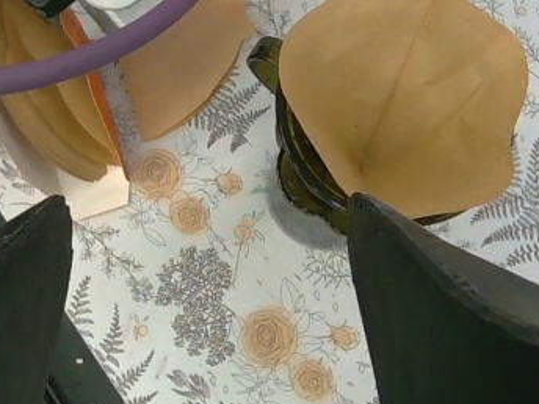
The off-center distance of the brown paper coffee filter at (x=403, y=85) from the gripper centerline is 9.5cm to the right.
Along where the gripper points, the separation between its tips and the brown paper coffee filter at (x=403, y=85) is 12.9cm.
